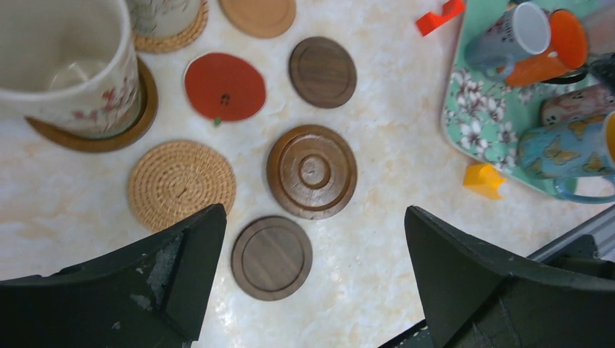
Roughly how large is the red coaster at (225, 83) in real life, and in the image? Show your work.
True size: about 8.4 cm
Opposite edges: (185, 87), (265, 87)
Size in pixels = 265 - 185 = 80 px
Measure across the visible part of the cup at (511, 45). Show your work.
True size: about 6.0 cm
Opposite edges: (495, 22), (521, 59)
Size in pixels = sqrt((521 - 495)^2 + (59 - 22)^2) = 45 px
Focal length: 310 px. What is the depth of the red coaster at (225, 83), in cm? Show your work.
Depth = focal length * true size / size in pixels = 310 * 8.4 / 80 = 32.5 cm
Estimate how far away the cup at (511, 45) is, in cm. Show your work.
Depth = focal length * true size / size in pixels = 310 * 6.0 / 45 = 41.3 cm
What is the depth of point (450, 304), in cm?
10.0
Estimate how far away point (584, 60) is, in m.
0.454
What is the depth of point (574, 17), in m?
0.447
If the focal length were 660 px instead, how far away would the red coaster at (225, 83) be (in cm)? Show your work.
Depth = focal length * true size / size in pixels = 660 * 8.4 / 80 = 69.3 cm
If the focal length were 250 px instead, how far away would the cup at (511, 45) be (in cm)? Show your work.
Depth = focal length * true size / size in pixels = 250 * 6.0 / 45 = 33.3 cm
